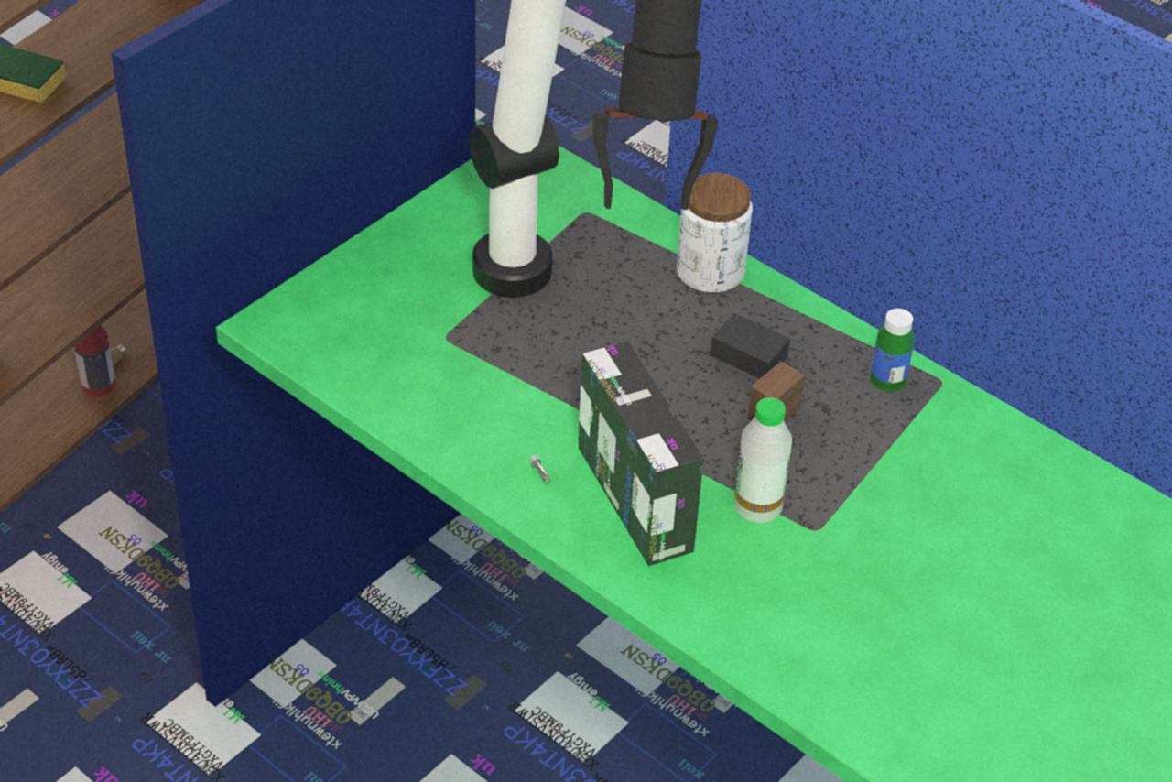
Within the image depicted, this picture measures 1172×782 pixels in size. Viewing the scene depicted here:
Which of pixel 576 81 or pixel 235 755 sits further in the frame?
pixel 576 81

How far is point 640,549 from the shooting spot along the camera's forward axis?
2.302m

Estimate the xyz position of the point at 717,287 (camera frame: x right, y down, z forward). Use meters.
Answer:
(0.158, -0.124, 2.594)

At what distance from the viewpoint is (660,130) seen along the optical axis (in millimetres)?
4152

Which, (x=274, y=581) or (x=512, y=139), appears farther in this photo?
(x=274, y=581)

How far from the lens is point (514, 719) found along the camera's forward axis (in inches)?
123.92

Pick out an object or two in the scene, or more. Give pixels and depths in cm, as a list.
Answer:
- bolt [537, 465]: 238.0 cm
- bottle [763, 463]: 227.9 cm

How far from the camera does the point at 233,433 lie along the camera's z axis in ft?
9.311

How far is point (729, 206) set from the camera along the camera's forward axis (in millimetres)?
2526

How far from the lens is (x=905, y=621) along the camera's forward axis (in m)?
2.252

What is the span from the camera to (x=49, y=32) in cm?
326.4

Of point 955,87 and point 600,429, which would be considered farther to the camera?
point 955,87

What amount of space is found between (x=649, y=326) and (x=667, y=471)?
1.304 feet

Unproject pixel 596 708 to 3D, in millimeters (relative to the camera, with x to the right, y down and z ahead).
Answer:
(15, 466, 3167)

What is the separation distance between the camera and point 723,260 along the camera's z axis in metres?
2.564

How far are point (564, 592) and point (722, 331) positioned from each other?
91.4 cm

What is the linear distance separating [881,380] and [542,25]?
0.577 metres

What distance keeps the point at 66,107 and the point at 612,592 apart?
1.325 metres
